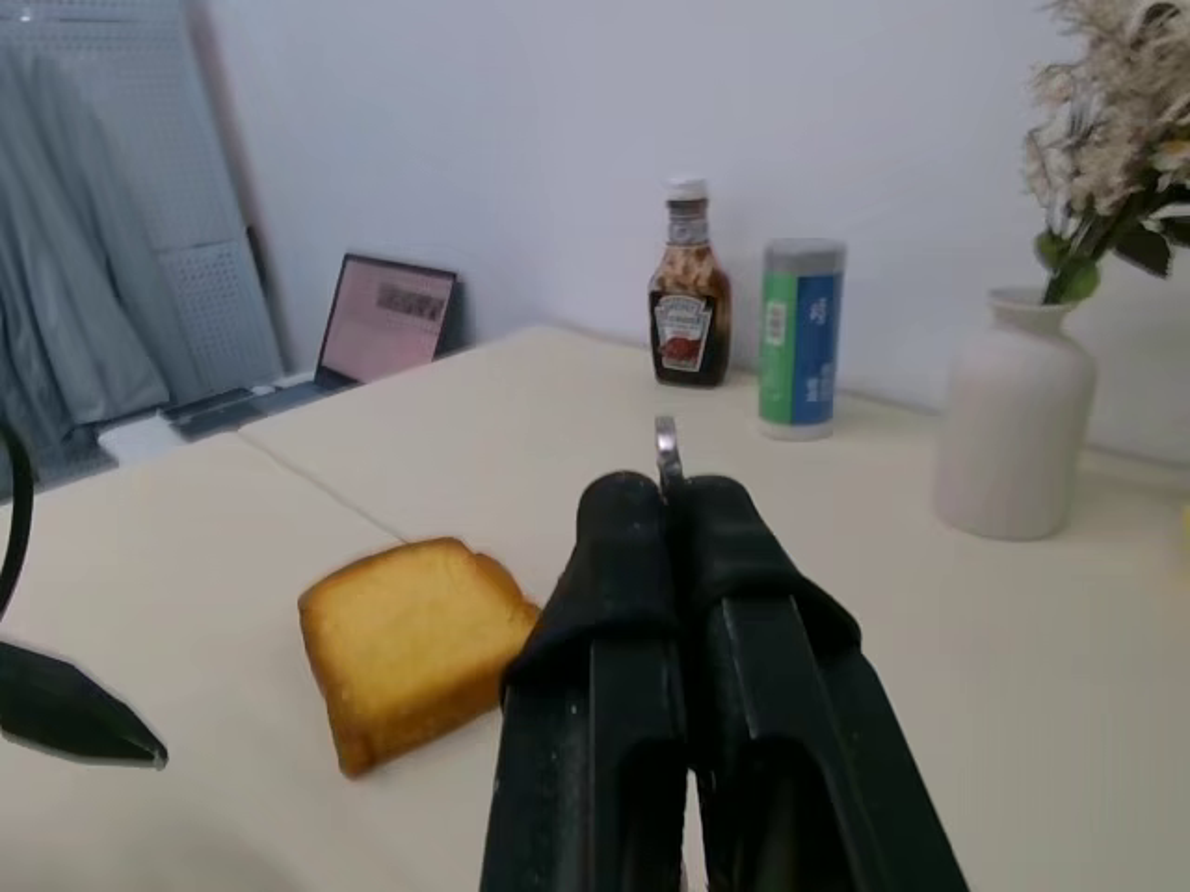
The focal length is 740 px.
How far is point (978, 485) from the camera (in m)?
0.424
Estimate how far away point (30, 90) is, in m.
1.110
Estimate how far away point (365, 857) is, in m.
0.271
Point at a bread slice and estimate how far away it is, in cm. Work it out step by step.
Location: (415, 630)
Edge pixels: (320, 687), (519, 590)
Size in pixels = sqrt((519 - 320)**2 + (687 - 590)**2) = 221 px
Physical size ~ 10.3 cm
Depth = focal length * physical size / size in pixels = 740 * 10.3 / 221 = 34.5 cm
